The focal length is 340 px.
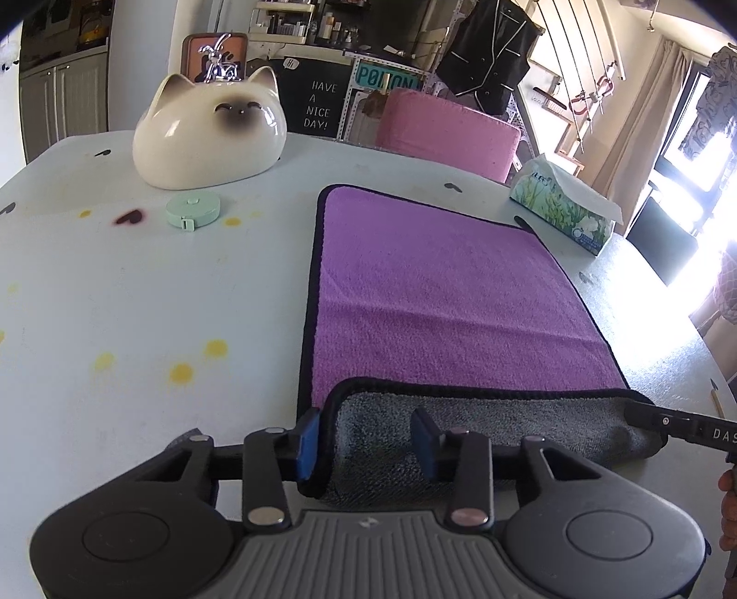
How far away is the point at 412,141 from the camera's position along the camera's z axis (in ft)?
4.78

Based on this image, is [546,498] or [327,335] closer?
[546,498]

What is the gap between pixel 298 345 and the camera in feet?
0.66

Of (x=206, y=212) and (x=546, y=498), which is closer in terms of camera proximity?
(x=546, y=498)

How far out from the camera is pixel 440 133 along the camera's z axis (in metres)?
1.44

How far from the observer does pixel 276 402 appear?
0.17 meters

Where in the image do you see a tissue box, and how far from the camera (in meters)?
(562, 208), 0.429 meters

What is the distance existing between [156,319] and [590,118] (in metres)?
2.47

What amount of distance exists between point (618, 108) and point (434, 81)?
1.75 meters

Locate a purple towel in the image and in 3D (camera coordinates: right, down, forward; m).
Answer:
[442,295], at (0.058, -0.031, 0.258)

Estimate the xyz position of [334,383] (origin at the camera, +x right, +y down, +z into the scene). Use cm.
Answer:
(-1.8, 2.6, 18.4)

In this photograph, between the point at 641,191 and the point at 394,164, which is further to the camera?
the point at 641,191

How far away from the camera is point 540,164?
1.400 feet

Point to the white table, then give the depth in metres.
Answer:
[138,286], 0.195 metres

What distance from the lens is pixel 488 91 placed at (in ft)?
4.58

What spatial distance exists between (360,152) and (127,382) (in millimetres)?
437

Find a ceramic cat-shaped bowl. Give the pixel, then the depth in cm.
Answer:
(212,134), 25.5 cm

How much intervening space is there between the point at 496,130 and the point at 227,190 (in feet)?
5.49

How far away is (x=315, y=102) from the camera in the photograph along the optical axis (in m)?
1.53

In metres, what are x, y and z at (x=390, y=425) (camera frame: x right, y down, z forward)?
(0.011, 0.043, 0.159)

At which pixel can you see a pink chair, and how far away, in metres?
[447, 134], 1.443 metres

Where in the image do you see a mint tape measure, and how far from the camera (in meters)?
(194, 210), 0.247 meters

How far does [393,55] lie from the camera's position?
1.51 metres
